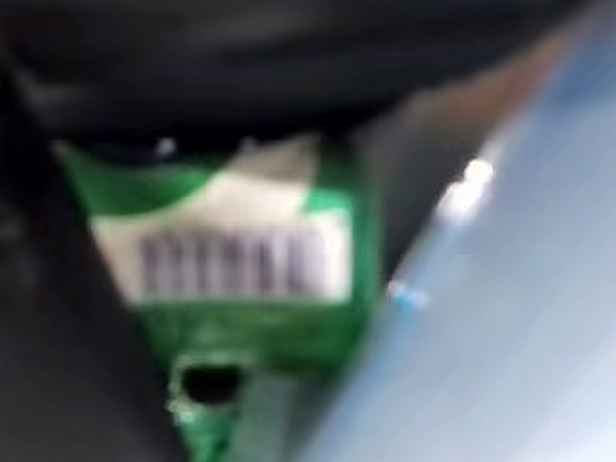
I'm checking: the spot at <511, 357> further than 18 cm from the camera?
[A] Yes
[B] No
B
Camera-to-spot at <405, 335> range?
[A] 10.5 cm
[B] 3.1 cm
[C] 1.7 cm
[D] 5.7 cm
A
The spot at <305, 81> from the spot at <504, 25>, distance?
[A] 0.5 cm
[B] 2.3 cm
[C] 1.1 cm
B
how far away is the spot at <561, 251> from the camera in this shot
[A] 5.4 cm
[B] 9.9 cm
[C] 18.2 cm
B
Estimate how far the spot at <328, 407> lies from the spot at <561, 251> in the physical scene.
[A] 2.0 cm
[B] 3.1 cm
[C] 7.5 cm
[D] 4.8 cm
D
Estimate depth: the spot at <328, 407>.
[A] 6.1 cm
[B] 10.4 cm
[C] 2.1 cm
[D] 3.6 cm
B
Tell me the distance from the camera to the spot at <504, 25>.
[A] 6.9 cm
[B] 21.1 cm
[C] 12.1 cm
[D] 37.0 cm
A
